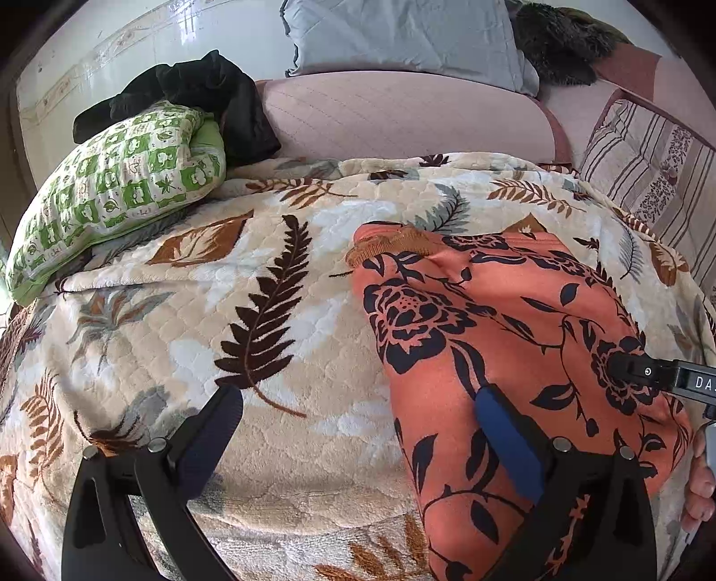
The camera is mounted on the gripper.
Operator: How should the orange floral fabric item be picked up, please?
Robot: Pinch an edge gently and lift slowly.
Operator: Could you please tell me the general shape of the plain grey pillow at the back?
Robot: The grey pillow is roughly rectangular.
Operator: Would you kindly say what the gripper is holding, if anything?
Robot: Nothing; its jaws are open.
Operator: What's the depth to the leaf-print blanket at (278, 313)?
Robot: 22.3 cm
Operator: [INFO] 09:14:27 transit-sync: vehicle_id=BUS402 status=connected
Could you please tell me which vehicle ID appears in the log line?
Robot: The vehicle ID in the log line is BUS402.
